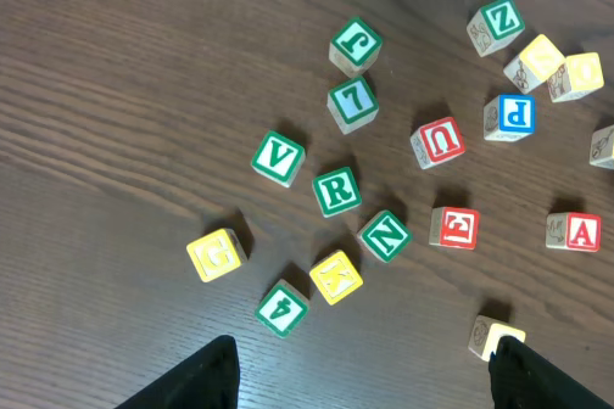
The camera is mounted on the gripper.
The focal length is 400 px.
Seen from the camera, the offset of the yellow block at (542, 56) from the red-faced block at (452, 220) is 7.7 cm to the right, 13.3 cm up and 1.4 cm forward.
Vertical direction in the photo, the yellow cube at (217, 253) to the yellow block at (542, 56): up.
If the robot picked up the red-faced block at (452, 220), it would carry it to the yellow cube at (217, 253) by moving it to the left in the frame.
